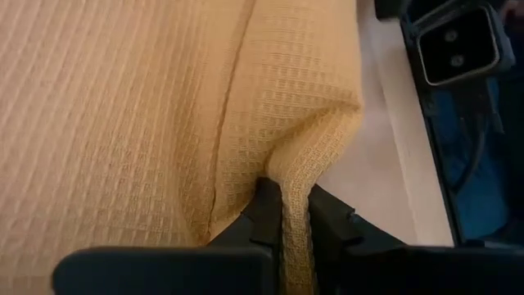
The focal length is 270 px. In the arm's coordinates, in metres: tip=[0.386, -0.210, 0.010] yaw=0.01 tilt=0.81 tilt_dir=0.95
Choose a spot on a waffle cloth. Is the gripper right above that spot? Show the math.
Waffle cloth: pixel (175, 97)
Where the gripper would land: (264, 200)
Offset right in the picture ≈ -0.046 m
Offset up in the picture ≈ 0.040 m
Picture right, in the arm's axes = (cos(yaw), sin(yaw)) = (cos(0.01), sin(0.01)) = (1.000, 0.010)
Picture up, in the arm's axes = (-sin(yaw), cos(yaw)) = (-0.010, 1.000)
Move = offset right * picture right + offset up * picture up = -0.046 * (1.000, 0.010) + 0.040 * (-0.010, 1.000) = (-0.046, 0.040) m
New position = tip + move = (0.386, -0.210) + (-0.046, 0.040) = (0.340, -0.170) m
Distance to move = sqrt((-0.046)^2 + 0.040^2) = 0.061 m
Lined up (within 0.02 m)? 0.061 >= 0.02, so no
